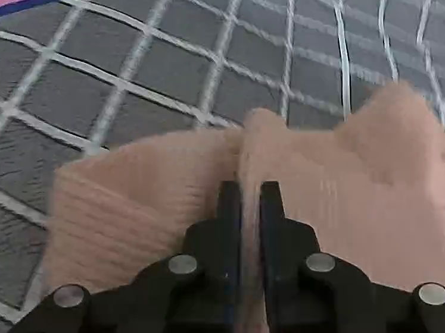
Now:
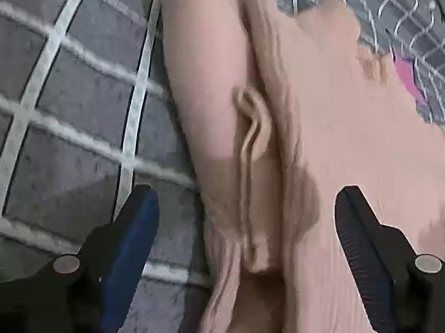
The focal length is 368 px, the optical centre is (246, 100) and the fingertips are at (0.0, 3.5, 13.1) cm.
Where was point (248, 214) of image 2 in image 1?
out of view
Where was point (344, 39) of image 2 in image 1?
[418, 146]
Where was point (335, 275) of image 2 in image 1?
out of view
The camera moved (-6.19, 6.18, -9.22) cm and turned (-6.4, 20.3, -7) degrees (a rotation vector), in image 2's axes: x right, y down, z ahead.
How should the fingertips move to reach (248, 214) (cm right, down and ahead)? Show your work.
Same point in image 1: out of view, so can't triangulate
Depth ~ 13.0 cm
Right of the camera ~ 0.1 cm
Down from the camera ~ 4.2 cm
From the fingertips = (right, down, depth) - fingertips = (0.1, 4.2, 13.0) - (0.0, 3.5, 13.1) = (0.1, 0.7, -0.1) cm
Between the fingers? yes
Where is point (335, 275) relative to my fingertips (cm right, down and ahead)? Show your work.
Same point in image 1: out of view, so can't triangulate
Depth ~ 12.6 cm
Right of the camera ~ 3.4 cm
Down from the camera ~ 6.7 cm
From the fingertips = (right, down, depth) - fingertips = (3.4, 6.7, 12.6) - (0.0, 3.5, 13.1) = (3.4, 3.2, -0.5) cm
Between the fingers? no
